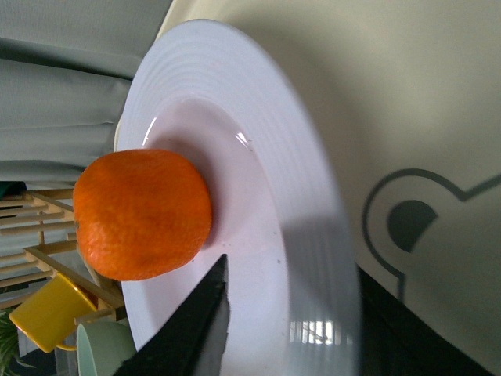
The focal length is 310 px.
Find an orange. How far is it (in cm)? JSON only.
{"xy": [143, 211], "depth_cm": 14.4}
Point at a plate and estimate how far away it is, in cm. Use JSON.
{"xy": [211, 99], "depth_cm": 13.6}
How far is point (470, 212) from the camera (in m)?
0.078
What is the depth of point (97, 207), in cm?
14.1
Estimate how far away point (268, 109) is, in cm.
9.7
